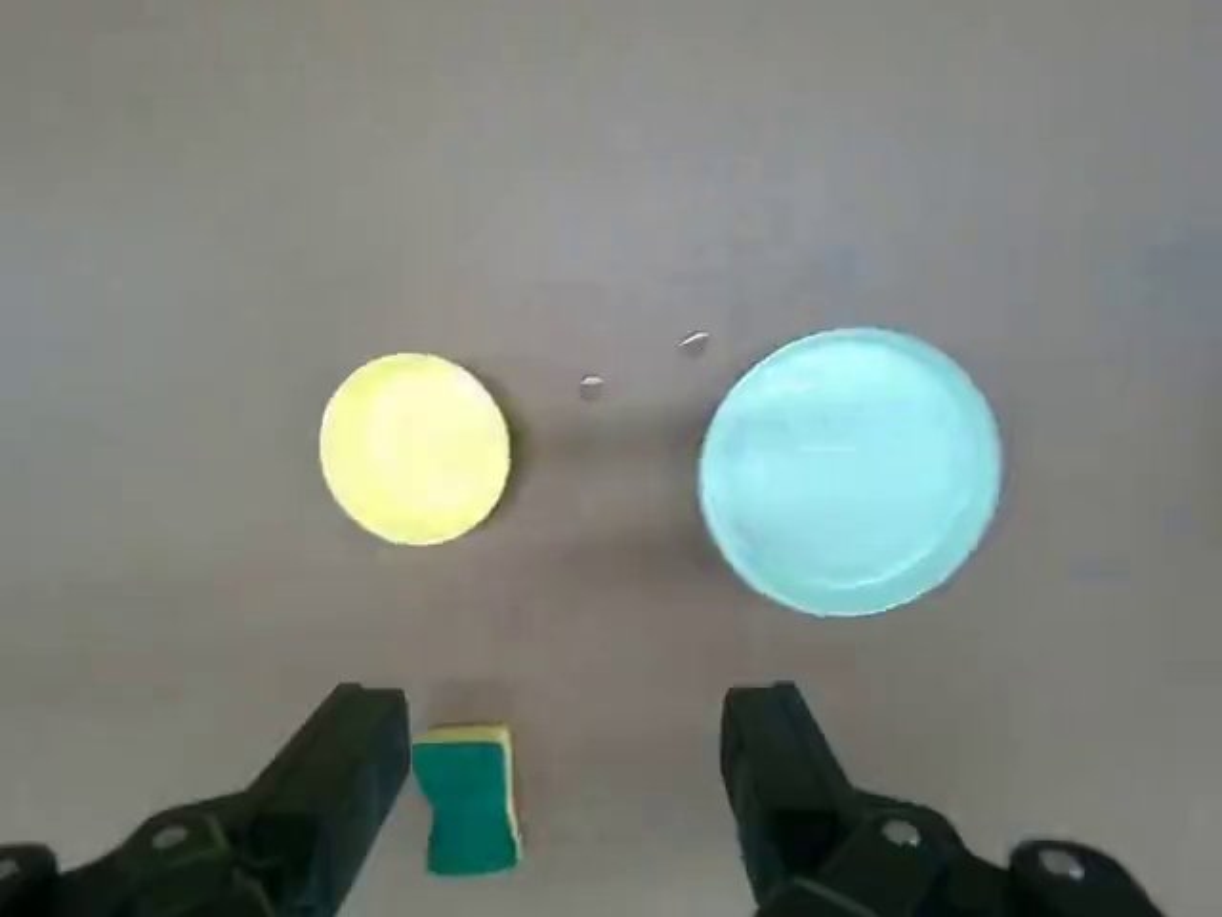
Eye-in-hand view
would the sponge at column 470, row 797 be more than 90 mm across no
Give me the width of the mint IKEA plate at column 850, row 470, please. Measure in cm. Maybe 18.7 cm.
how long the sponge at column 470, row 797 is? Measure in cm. around 10.9 cm
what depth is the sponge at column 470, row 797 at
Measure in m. The camera is 0.516 m from the sponge at column 470, row 797.
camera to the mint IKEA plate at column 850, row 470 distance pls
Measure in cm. 47.6 cm, roughly.
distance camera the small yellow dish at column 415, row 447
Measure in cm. The depth is 49.2 cm.
